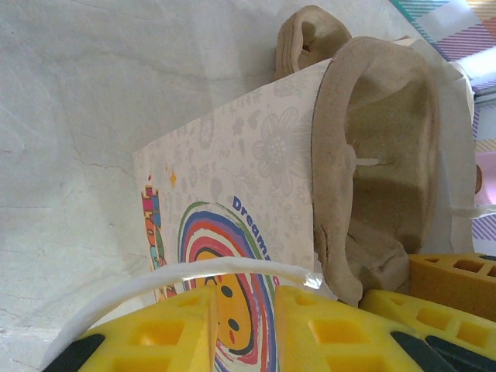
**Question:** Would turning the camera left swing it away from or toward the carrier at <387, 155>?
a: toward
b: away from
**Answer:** b

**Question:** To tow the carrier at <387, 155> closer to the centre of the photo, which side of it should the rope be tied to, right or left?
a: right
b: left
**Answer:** b

